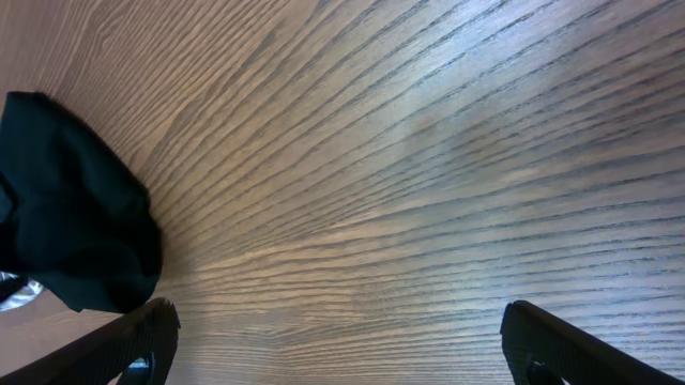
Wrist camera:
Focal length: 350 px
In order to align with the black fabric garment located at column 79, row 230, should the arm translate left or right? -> left
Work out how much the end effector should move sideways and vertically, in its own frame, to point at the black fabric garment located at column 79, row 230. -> left 0.248 meters, then down 0.099 meters
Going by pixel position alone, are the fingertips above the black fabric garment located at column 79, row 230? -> no
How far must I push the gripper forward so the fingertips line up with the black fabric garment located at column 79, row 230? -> 0.208 meters
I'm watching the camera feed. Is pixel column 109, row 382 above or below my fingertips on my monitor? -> below
